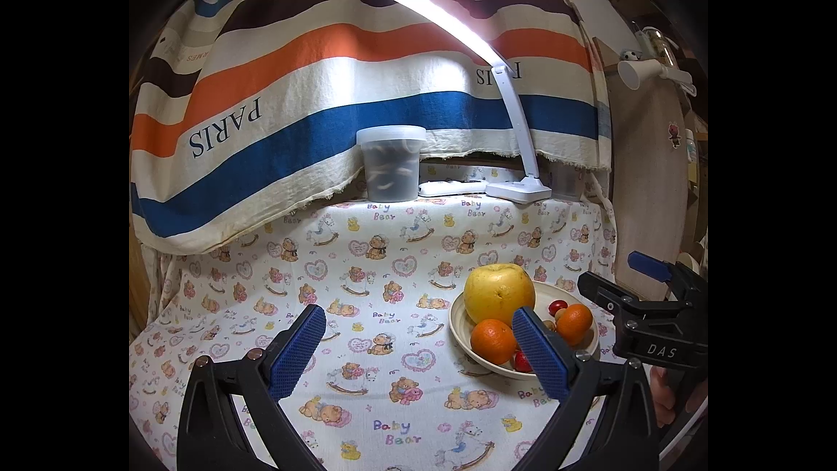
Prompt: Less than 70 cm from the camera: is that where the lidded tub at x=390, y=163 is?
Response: Yep.

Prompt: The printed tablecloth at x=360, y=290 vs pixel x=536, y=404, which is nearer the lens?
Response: Pixel x=536, y=404.

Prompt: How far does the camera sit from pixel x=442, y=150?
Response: 33.3 cm.

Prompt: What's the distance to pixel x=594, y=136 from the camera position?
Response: 26.2 cm.

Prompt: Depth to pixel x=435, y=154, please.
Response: 34.0 cm.

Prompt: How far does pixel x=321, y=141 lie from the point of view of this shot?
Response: 24.1 cm.

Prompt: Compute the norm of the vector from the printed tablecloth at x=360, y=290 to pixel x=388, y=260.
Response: 6.2 cm.

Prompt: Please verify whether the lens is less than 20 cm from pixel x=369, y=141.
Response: Nope.

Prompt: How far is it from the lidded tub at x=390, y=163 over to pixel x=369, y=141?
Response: 4.3 cm.

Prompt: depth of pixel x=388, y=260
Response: 32.0 cm.

